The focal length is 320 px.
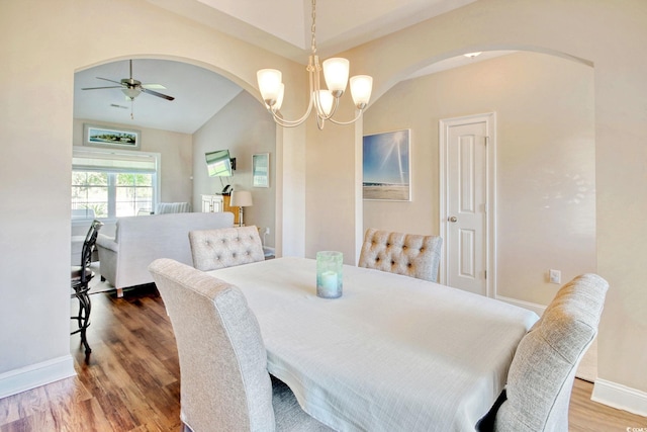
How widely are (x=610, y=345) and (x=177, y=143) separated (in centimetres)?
813

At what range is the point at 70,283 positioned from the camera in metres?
2.21

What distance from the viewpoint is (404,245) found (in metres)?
2.11

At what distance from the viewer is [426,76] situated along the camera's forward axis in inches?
150

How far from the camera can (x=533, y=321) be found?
4.18 feet

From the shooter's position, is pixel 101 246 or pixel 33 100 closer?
pixel 33 100

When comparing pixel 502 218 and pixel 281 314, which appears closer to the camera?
pixel 281 314

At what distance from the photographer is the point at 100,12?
2.27 metres

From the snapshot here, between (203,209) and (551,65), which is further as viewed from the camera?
(203,209)

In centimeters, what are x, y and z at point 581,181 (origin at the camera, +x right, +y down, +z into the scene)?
(235, -31, 291)

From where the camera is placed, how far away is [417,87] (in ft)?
12.8

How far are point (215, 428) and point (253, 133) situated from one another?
557cm

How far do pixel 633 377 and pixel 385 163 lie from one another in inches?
118

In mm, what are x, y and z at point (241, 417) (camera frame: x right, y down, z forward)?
(-263, 642, 1021)

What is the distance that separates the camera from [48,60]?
205 centimetres

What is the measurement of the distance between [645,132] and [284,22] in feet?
9.39

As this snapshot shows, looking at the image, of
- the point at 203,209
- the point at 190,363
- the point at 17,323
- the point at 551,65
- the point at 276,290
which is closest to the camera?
the point at 190,363

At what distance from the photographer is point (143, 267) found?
12.4 ft

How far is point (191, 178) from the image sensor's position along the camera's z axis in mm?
7855

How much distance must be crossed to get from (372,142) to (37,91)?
335 cm

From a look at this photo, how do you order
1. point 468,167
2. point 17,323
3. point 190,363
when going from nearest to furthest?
1. point 190,363
2. point 17,323
3. point 468,167

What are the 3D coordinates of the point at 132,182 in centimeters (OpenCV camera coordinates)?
(-424, -74, 712)

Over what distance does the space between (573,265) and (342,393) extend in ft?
10.2
